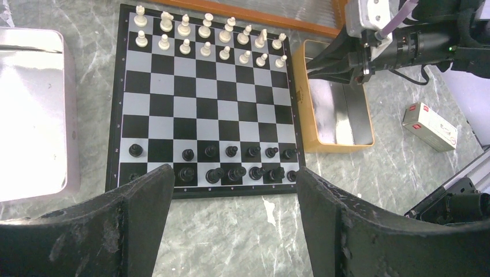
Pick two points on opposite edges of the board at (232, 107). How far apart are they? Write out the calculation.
Real size ≈ 27.7 cm
Edge pixels: (113, 98), (297, 113)
Size in the image = √((297 - 113)² + (113 - 98)²) = 185 px
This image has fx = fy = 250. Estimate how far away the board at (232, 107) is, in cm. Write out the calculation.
Distance = focal length · real size / size in the image = 250 · 27.7 / 185 = 37.4 cm
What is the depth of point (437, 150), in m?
0.546
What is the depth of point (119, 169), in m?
0.301
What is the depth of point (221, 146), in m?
0.356
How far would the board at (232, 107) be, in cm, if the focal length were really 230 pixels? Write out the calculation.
Distance = focal length · real size / size in the image = 230 · 27.7 / 185 = 34.4 cm
